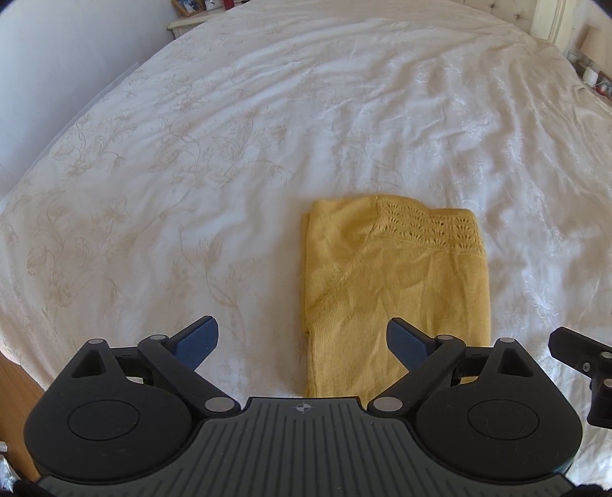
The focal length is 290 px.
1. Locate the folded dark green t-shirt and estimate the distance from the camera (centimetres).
I don't see the folded dark green t-shirt anywhere in the frame.
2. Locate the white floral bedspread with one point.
<230, 153>
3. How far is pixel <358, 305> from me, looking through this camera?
Estimated at 25.8 cm.
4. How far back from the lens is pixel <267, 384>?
Somewhere near 24.9 cm.
